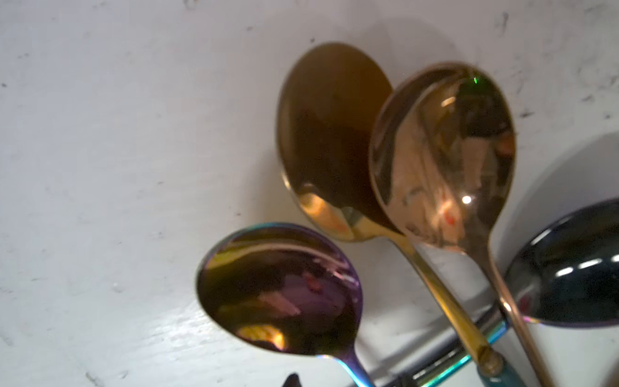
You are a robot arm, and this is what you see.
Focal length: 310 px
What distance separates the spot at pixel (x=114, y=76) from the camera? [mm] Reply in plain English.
The depth is 89 mm.

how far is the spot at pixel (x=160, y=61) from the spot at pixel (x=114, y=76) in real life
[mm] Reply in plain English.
Around 13 mm, point to point.

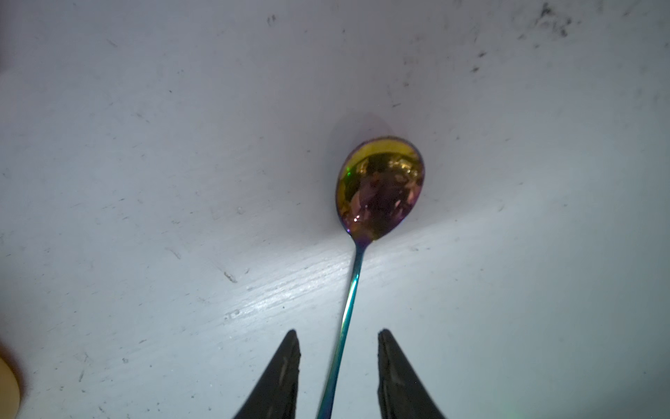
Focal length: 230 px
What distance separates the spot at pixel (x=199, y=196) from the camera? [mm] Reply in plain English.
The depth is 118 mm.

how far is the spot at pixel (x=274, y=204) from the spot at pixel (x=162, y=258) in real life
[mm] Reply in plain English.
Around 68 mm, point to point.

